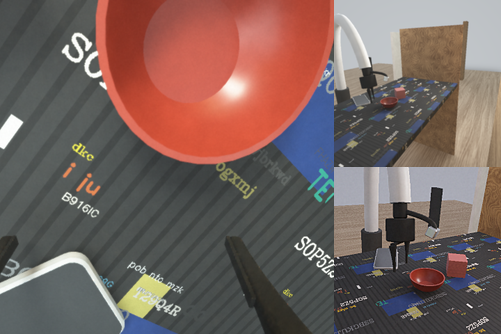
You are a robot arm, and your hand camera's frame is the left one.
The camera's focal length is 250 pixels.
the bowl separation from fingertips:
9.4 centimetres.
